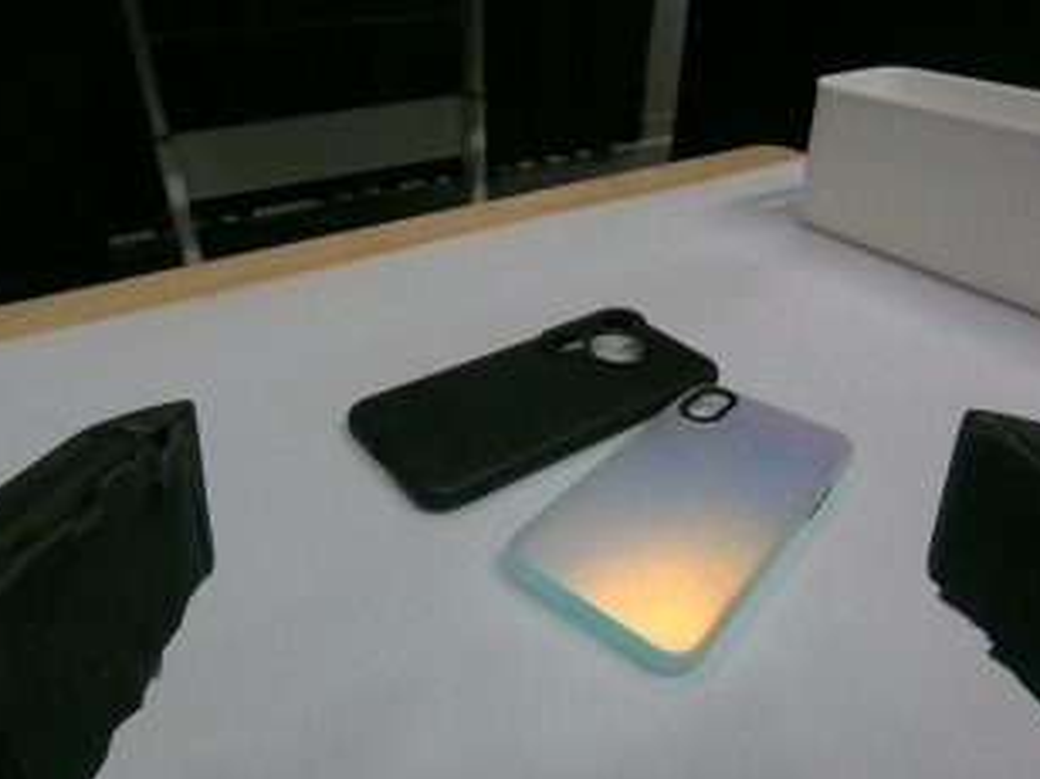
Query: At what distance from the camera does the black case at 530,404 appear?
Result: 31.8 cm
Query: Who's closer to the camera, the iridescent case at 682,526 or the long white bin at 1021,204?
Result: the iridescent case
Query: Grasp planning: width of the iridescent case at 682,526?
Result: 7.2 cm
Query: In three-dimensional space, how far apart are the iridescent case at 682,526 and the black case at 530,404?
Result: 8.9 cm
